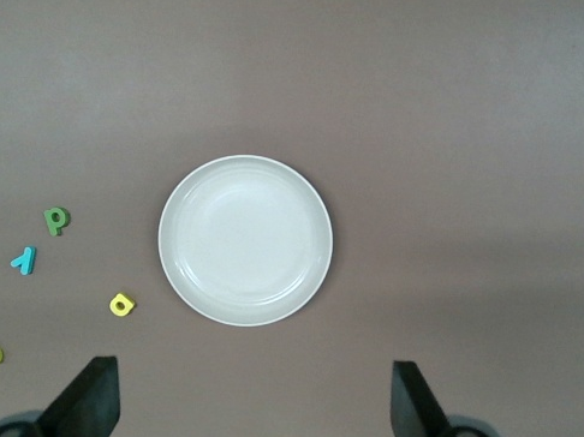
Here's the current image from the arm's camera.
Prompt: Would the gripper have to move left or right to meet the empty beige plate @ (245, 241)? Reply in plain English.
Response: Left, no doubt.

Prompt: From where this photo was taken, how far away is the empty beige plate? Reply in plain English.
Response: Looks like 548 mm.

